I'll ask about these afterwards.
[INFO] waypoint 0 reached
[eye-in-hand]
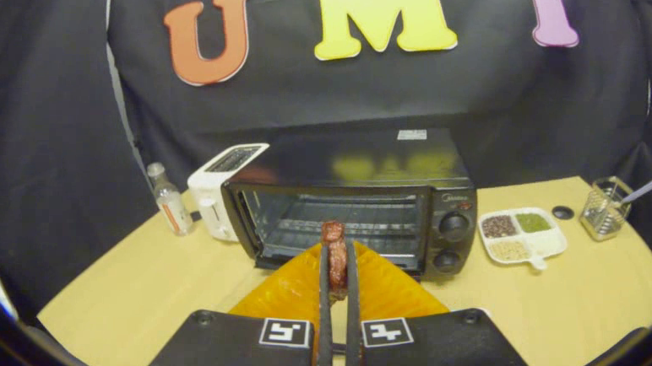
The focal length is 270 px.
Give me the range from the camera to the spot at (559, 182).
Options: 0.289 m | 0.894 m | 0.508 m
0.508 m
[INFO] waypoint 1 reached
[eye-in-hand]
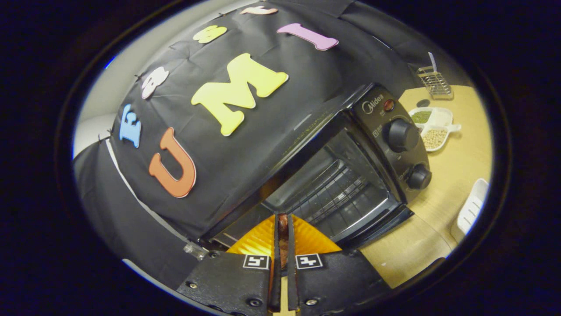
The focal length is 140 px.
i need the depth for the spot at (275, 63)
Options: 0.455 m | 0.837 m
0.455 m
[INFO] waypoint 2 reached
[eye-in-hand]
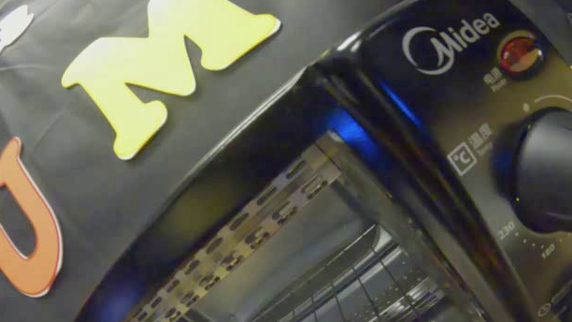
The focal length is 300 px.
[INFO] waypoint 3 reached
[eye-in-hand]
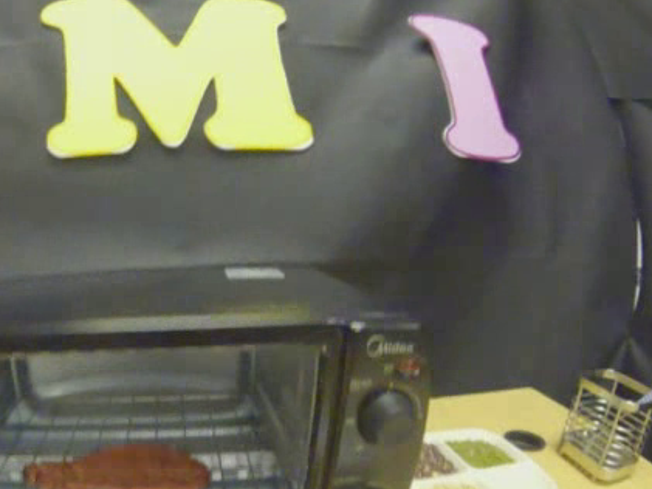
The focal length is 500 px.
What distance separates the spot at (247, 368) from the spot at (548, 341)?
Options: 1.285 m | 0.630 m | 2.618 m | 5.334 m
0.630 m
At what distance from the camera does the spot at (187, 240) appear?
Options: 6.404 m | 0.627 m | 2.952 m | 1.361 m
0.627 m
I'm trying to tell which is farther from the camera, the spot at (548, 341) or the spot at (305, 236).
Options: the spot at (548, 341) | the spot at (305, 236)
the spot at (548, 341)
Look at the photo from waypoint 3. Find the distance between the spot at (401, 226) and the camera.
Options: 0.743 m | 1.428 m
0.743 m
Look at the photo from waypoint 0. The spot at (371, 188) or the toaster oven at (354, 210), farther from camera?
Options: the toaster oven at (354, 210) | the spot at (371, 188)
the toaster oven at (354, 210)
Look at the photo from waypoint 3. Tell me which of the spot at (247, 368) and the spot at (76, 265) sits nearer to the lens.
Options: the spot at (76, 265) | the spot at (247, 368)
the spot at (247, 368)
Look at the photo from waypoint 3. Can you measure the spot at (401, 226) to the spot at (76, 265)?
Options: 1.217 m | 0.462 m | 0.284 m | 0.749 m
0.462 m
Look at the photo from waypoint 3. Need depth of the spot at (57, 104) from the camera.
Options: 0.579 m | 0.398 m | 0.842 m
0.579 m
